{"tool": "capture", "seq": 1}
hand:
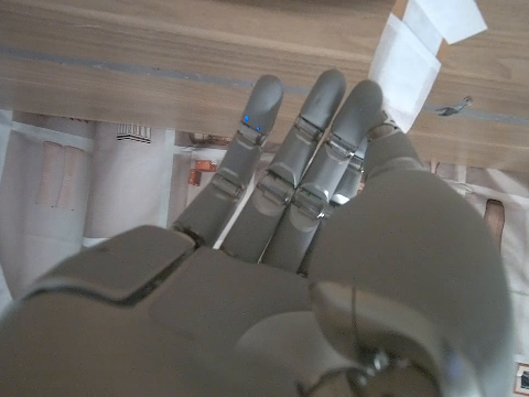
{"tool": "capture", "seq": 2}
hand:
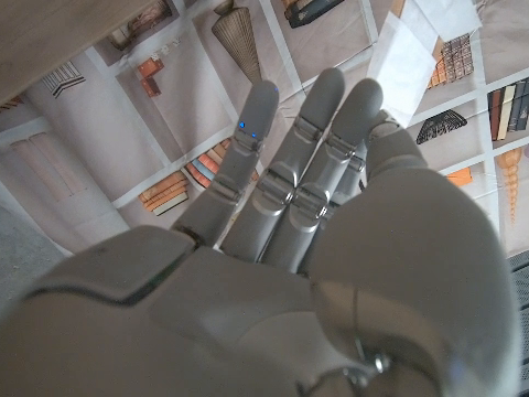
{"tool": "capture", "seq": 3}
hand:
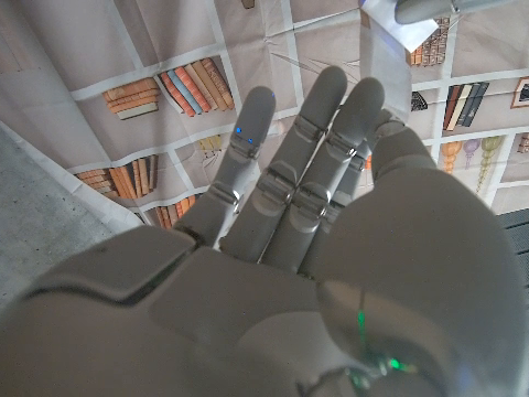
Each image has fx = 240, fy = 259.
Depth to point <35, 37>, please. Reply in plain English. About 23.0 inches from the camera.
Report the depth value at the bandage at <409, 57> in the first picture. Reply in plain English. It's about 4.7 inches away.
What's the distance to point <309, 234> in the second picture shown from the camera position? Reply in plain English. Roughly 4.5 inches.
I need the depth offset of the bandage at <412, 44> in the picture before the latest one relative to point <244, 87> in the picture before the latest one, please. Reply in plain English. About -16.3 inches.
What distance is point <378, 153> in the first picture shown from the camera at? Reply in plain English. 3.6 inches.
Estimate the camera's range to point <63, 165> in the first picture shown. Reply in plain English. Somewhere near 24.8 inches.
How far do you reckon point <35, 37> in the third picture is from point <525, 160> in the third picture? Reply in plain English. Somewhere around 48.7 inches.
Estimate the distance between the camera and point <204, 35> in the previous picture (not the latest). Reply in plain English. 20.0 inches or so.
